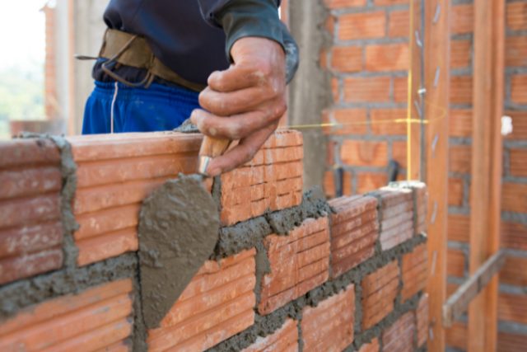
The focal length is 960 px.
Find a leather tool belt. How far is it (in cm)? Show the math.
Location: (137, 60)
Endpoints: (103, 42), (202, 90)
Apparent size = sqrt((202 - 103)^2 + (90 - 42)^2) = 110 px
Actual size: about 21.1 cm
Depth = focal length * actual size / apparent size = 960 * 21.1 / 110 = 184.1 cm
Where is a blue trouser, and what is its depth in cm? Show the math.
Location: (137, 108)
Endpoints: (84, 112), (198, 104)
Apparent size = sqrt((198 - 84)^2 + (112 - 104)^2) = 114 px
Actual size: about 22.2 cm
Depth = focal length * actual size / apparent size = 960 * 22.2 / 114 = 186.9 cm
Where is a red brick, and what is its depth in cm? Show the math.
Location: (295, 264)
Endpoints: (263, 313), (325, 218)
Apparent size = sqrt((325 - 263)^2 + (313 - 218)^2) = 113 px
Actual size: about 20.0 cm
Depth = focal length * actual size / apparent size = 960 * 20.0 / 113 = 169.9 cm
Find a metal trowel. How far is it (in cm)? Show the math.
Location: (176, 235)
Endpoints: (146, 326), (209, 138)
Apparent size = sqrt((209 - 146)^2 + (326 - 138)^2) = 198 px
Actual size: about 28.7 cm
Depth = focal length * actual size / apparent size = 960 * 28.7 / 198 = 139.2 cm
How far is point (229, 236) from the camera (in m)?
1.498
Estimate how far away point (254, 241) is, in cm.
156.0
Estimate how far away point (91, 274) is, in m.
1.313
